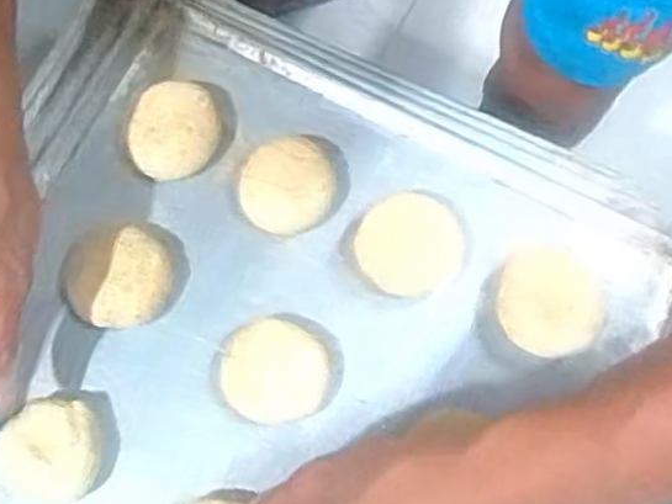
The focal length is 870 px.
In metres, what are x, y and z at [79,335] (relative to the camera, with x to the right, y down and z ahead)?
(-0.127, 0.042, 0.424)

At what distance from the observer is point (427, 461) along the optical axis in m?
0.307

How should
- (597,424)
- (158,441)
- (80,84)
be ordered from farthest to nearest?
1. (80,84)
2. (158,441)
3. (597,424)

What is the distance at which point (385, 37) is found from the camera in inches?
43.79

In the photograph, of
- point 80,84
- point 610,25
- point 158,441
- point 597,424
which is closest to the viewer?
point 597,424

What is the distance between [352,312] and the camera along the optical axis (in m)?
0.436

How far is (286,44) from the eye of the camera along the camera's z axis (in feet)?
1.560

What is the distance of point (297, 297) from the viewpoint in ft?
1.435

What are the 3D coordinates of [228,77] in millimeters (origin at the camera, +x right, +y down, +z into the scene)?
(-58, -95, 466)

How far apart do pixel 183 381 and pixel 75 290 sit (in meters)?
0.069

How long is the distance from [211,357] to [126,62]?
6.65 inches

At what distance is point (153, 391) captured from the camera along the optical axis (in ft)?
1.380

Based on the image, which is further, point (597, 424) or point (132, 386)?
point (132, 386)

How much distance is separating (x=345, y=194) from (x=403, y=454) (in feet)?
0.556

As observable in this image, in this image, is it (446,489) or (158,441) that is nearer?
(446,489)

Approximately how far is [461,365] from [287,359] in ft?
0.280

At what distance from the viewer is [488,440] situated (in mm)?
300

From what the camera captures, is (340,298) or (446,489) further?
(340,298)

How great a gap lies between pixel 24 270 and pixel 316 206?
0.142 metres

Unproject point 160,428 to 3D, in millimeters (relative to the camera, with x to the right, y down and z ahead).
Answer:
(-85, 85, 416)

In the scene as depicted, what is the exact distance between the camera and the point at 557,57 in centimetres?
57.9

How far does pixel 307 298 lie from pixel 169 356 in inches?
2.93

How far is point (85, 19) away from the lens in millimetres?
477
